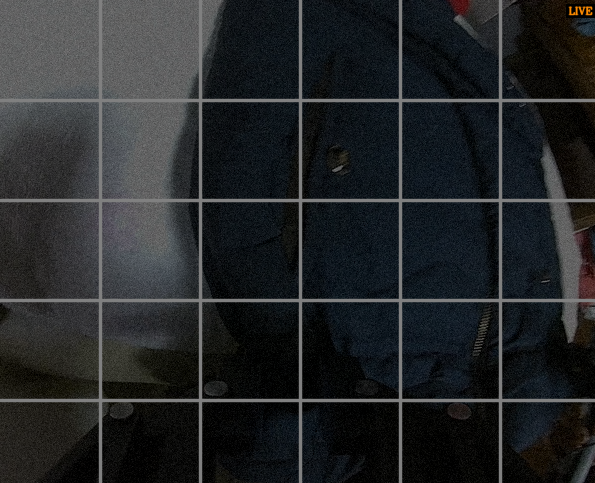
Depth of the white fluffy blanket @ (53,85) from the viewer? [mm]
Roughly 141 mm.
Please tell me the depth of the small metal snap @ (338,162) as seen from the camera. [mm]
Estimated at 168 mm.
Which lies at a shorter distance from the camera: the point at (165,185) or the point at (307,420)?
The point at (307,420).
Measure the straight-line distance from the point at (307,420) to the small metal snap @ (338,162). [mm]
Close to 133 mm.
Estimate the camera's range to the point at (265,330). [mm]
106 mm from the camera.
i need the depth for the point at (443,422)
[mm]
61 mm, roughly.
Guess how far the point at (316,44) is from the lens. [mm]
Around 184 mm.
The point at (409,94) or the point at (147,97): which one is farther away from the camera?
The point at (409,94) is farther.
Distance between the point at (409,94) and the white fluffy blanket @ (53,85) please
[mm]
It's about 271 mm.
